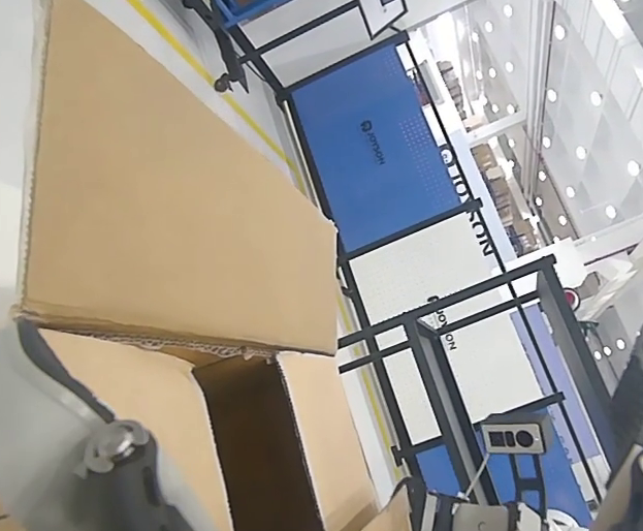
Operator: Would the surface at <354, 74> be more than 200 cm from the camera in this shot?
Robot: yes
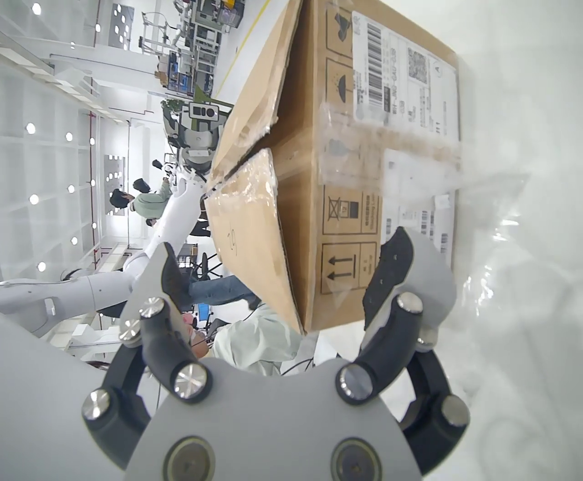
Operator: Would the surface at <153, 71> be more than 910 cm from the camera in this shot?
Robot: no
